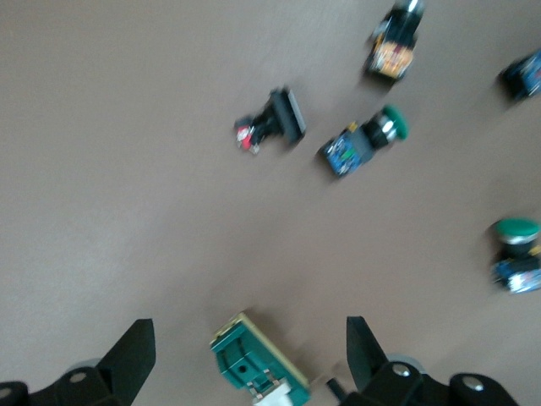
1. Is the green-capped push-button seen at (366, 140) at less than 70 cm from the camera? True or false?
true
2. Estimate, in the real 3D scene, the distance from the spot at pixel (320, 170) to the spot at pixel (116, 271).
24.1 cm
3. How far away does the spot at pixel (191, 309) sit from the point where this was shot?
35.8 cm
